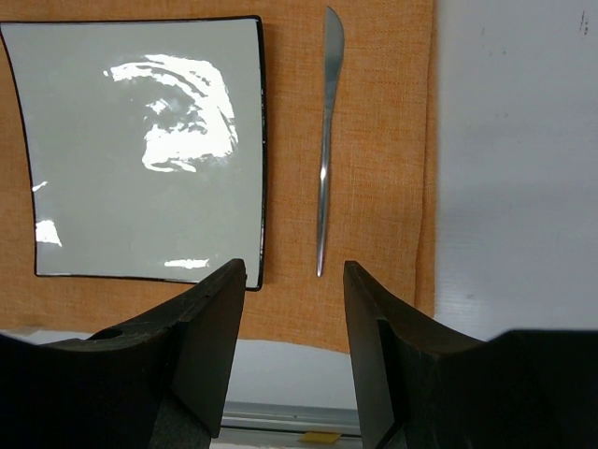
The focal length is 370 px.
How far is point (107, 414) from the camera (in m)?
0.06
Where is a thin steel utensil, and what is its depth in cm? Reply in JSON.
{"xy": [333, 28], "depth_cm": 28.0}
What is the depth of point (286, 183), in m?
0.31
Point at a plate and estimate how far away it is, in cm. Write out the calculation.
Position in the image: (144, 112)
Edges: (132, 22), (139, 277)
Apparent size = √((139 − 132)² + (277 − 22)²) = 255 px
True size ≈ 21.0 cm
Distance from the camera = focal length × true size / apparent size = 370 × 21.0 / 255 = 30.5 cm
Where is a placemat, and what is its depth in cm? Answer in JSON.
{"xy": [380, 224], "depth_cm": 30.2}
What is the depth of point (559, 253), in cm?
30.0
